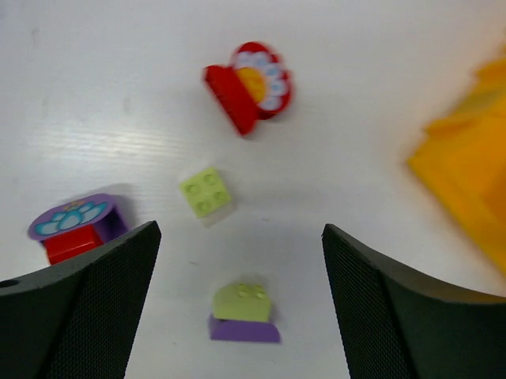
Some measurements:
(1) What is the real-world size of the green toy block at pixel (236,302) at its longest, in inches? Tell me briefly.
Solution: Around 2.0 inches long.
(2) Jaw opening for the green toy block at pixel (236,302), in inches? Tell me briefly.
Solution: Roughly 1.2 inches.
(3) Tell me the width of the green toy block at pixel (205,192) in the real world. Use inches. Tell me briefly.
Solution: 1.2 inches wide.
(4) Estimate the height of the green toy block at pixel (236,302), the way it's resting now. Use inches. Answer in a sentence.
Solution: Its top is 1.3 inches up.
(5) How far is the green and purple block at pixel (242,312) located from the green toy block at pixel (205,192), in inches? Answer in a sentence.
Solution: My estimate is 4.3 inches.
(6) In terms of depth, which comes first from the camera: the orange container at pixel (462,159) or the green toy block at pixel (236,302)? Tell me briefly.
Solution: The green toy block, by the look of it.
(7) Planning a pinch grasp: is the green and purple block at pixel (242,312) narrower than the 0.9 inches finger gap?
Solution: No
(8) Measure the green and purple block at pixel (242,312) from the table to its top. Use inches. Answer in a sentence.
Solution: It stands 1.3 inches high.
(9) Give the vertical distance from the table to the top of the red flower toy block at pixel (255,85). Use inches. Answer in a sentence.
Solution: It reaches 1.3 inches.
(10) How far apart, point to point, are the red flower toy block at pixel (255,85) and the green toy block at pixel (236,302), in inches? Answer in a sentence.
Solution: The distance is about 7.2 inches.
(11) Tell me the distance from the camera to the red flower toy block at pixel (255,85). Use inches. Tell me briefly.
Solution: Roughly 10.1 inches from the viewpoint.
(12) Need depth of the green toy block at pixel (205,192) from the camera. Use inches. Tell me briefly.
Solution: Depth: 9.7 inches.
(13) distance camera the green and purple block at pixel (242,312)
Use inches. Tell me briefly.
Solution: Roughly 10.4 inches from the viewpoint.
